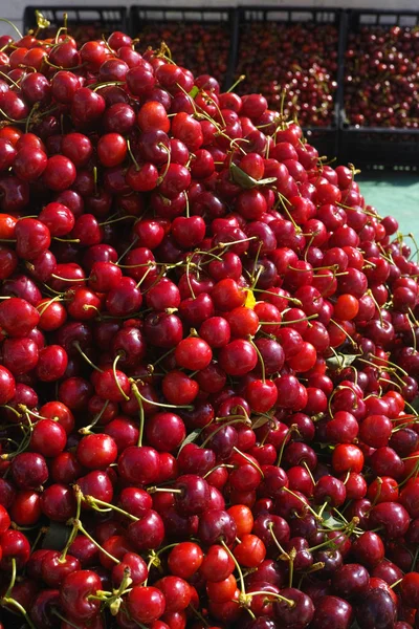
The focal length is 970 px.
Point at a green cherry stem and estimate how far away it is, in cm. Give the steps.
Position in the image: (139, 412)
Edge pixels: (134, 383), (141, 445)
Apparent size = √((141 - 134)² + (445 - 383)²) = 62 px
Actual size ≈ 3.3 cm
Depth = focal length · actual size / apparent size = 970 · 3.3 / 62 = 51.6 cm
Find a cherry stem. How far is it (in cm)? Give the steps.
Position in the image: (73, 526)
Edge pixels: (63, 562), (78, 485)
Apparent size = √((78 - 63)² + (562 - 485)²) = 78 px
Actual size ≈ 3.8 cm
Depth = focal length · actual size / apparent size = 970 · 3.8 / 78 = 47.3 cm
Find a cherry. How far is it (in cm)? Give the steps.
Position in the image: (80, 594)
Edge pixels: (79, 620), (82, 570)
Apparent size = √((82 - 79)² + (620 - 570)²) = 50 px
Actual size ≈ 2.3 cm
Depth = focal length · actual size / apparent size = 970 · 2.3 / 50 = 44.6 cm
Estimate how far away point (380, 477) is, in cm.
57.1
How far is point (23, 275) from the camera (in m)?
0.540
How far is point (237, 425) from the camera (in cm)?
53.5
